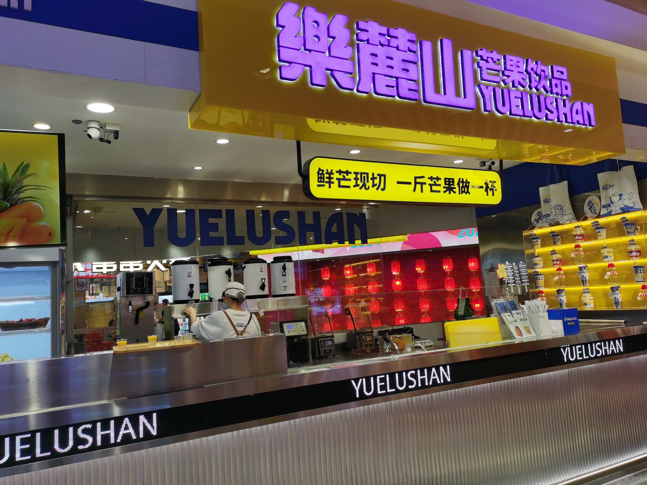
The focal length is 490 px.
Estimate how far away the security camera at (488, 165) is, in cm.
515.5
